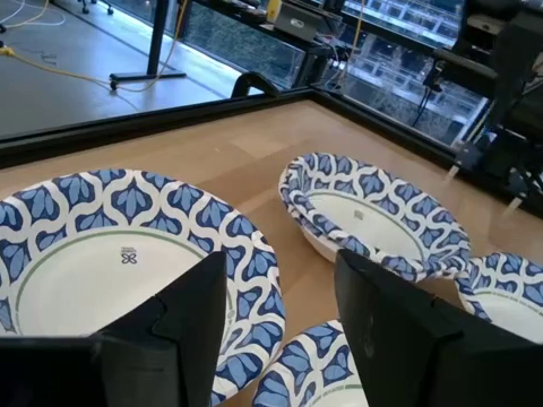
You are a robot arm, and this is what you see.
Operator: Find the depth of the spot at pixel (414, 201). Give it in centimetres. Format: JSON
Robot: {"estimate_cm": 38}
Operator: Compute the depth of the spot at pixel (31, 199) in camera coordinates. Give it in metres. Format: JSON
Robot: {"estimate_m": 0.22}
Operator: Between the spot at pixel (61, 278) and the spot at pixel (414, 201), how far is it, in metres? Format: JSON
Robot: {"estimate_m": 0.33}
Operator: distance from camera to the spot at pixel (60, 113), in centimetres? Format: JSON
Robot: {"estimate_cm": 220}
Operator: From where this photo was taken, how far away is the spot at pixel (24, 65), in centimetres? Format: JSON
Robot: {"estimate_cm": 257}
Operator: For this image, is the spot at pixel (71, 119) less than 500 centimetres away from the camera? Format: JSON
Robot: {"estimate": true}
